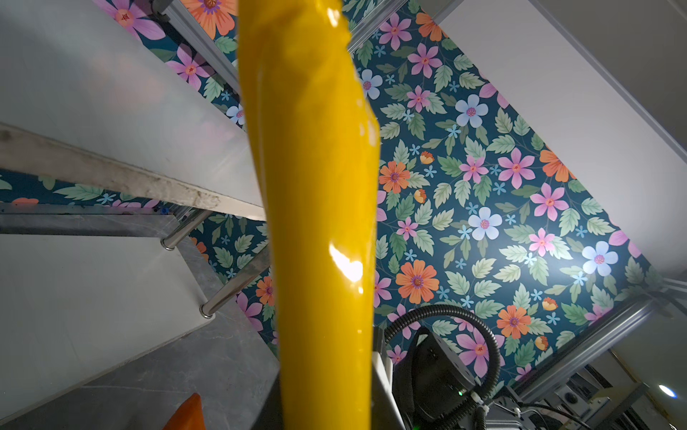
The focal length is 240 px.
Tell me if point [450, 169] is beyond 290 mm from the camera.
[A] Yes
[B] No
[A]

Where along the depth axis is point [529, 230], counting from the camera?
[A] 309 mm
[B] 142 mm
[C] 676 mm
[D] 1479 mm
[C]

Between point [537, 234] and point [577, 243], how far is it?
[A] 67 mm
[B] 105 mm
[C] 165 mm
[B]

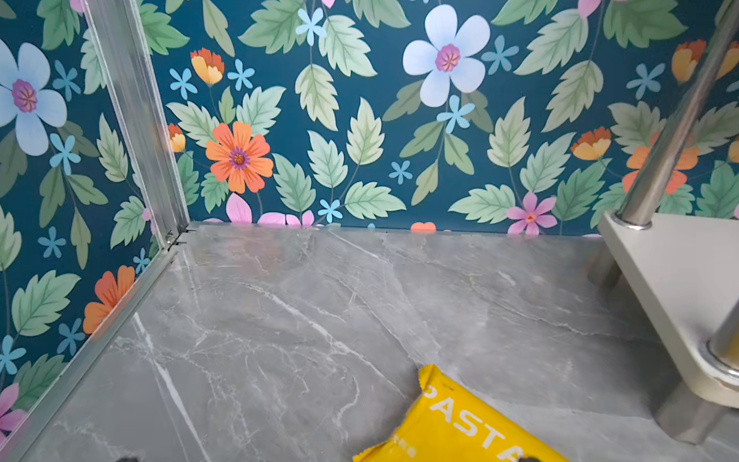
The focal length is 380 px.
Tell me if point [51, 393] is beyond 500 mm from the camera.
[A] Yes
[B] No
[B]

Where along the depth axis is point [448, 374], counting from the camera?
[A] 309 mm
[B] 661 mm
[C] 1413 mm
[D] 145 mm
[A]

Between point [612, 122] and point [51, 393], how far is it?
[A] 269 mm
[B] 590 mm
[B]

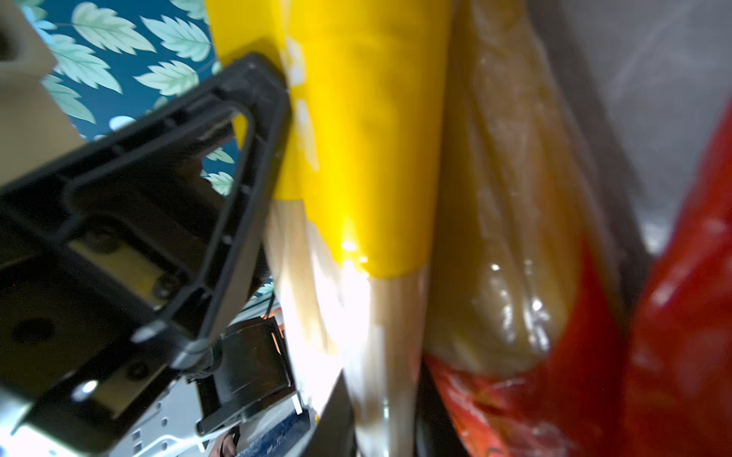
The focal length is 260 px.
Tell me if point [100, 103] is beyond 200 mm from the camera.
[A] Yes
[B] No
[A]

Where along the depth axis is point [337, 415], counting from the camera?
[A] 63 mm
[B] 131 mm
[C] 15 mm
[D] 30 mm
[A]

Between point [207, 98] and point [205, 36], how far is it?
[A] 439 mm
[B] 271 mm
[A]

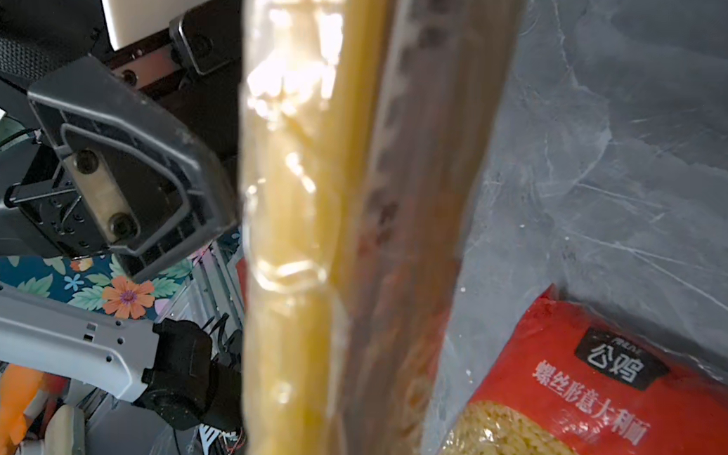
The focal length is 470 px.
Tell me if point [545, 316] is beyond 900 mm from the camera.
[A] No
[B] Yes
[A]

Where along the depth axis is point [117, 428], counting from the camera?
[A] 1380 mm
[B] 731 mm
[B]

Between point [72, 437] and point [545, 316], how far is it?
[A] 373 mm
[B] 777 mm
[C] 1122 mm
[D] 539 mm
[B]

